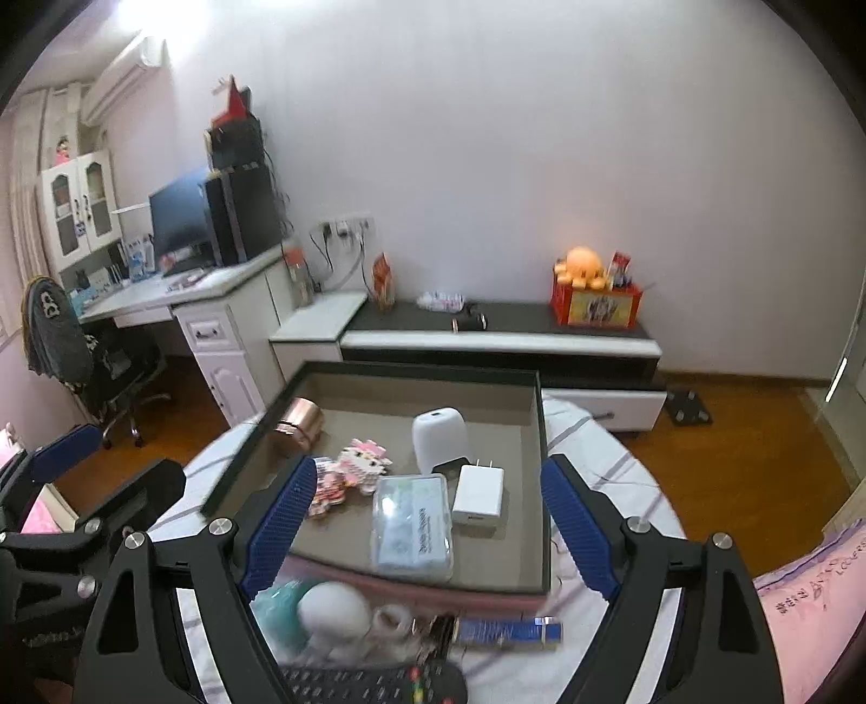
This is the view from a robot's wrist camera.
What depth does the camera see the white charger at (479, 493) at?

approximately 26.8 centimetres

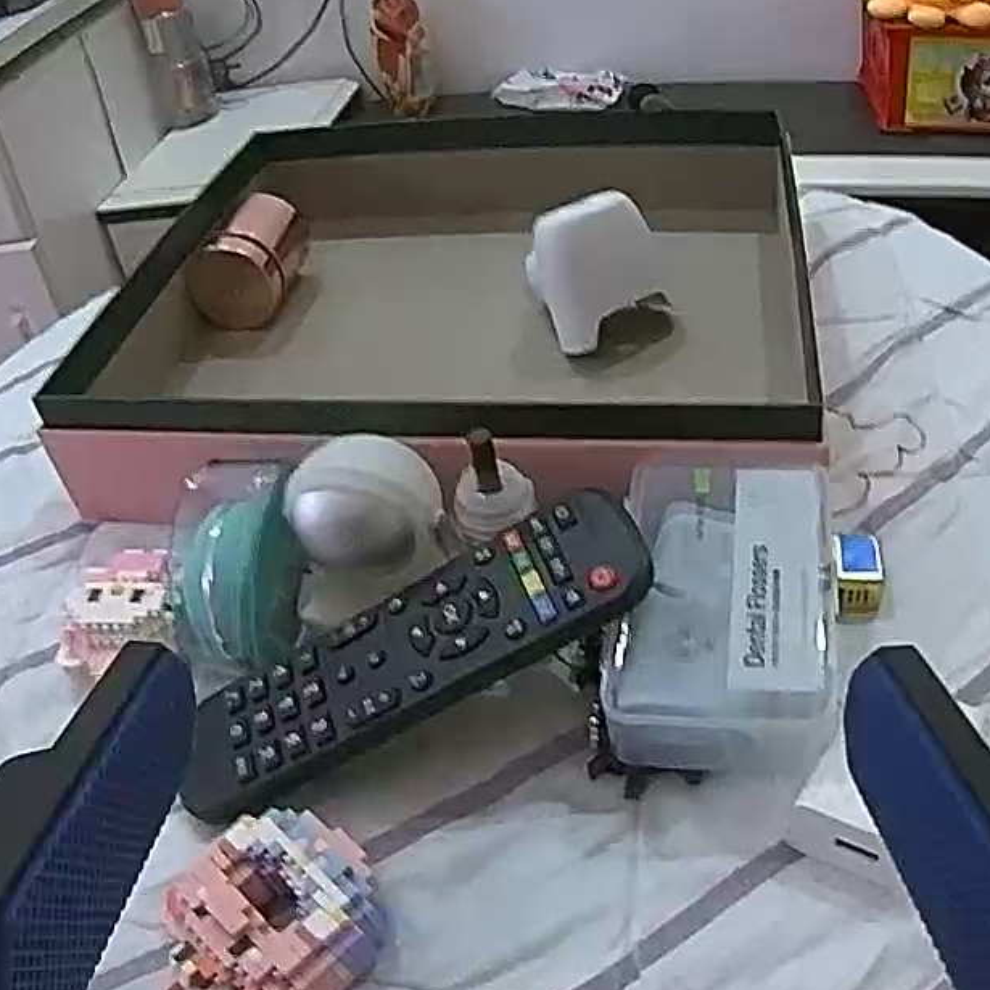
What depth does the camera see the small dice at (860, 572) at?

approximately 29.2 centimetres

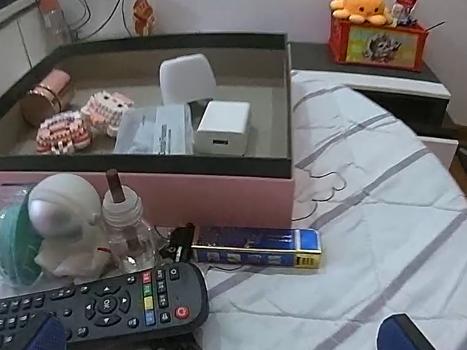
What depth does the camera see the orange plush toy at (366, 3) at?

approximately 101.8 centimetres

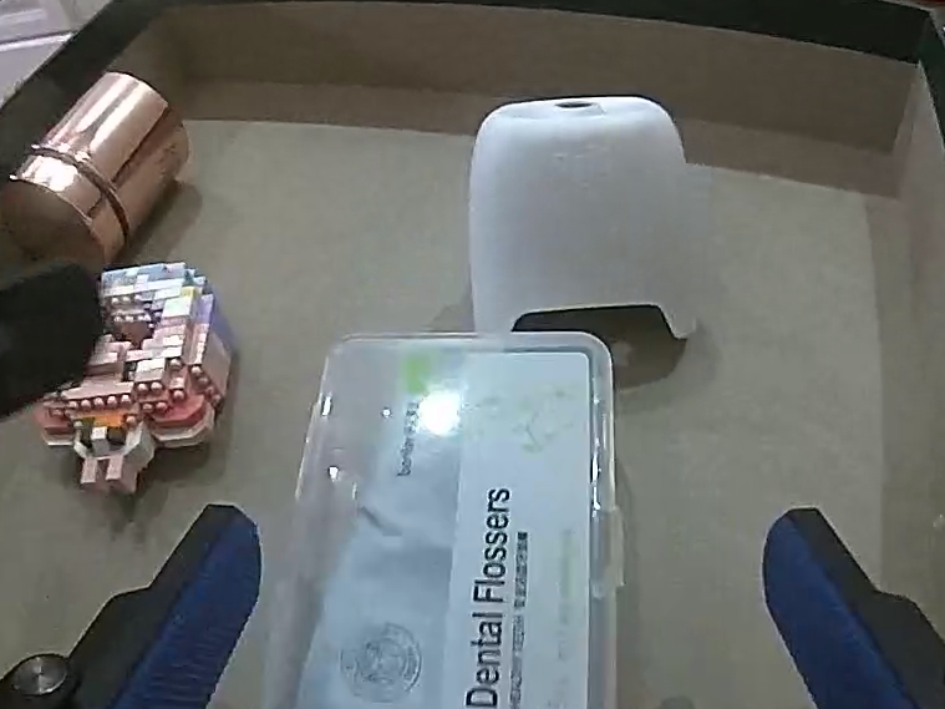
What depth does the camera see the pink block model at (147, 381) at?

approximately 16.7 centimetres

